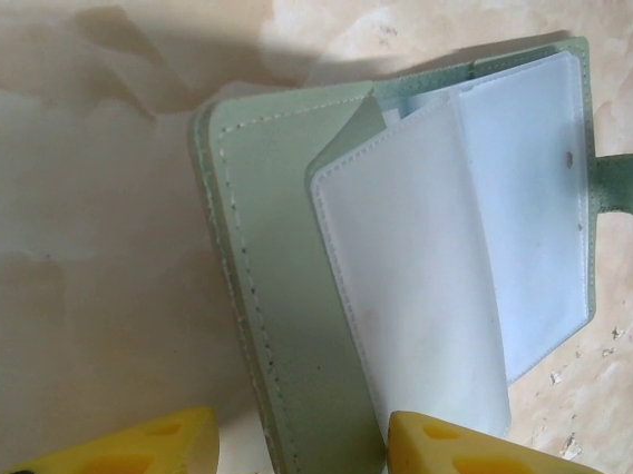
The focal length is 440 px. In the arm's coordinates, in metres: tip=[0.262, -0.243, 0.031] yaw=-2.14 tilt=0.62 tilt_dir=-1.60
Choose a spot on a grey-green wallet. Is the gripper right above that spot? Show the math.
Grey-green wallet: at (402, 221)
Spot straight below the gripper: (304, 430)
Error right in the image: about 0.022 m
Error up in the image: about 0.044 m
Image right, in the arm's axes = (cos(yaw), sin(yaw)) = (cos(-2.14), sin(-2.14)) = (-0.539, -0.842)
Image up, in the arm's axes = (-sin(yaw), cos(yaw)) = (0.842, -0.539)
Move = error right * image right + error up * image up = 0.022 * (-0.539, -0.842) + 0.044 * (0.842, -0.539) = (0.025, -0.042) m
Target = tip + move = (0.262, -0.243) + (0.025, -0.042) = (0.287, -0.285) m
Distance to move = sqrt(0.025^2 + (-0.042)^2) = 0.049 m
Lined up (within 0.02 m)? 0.049 >= 0.02, so no
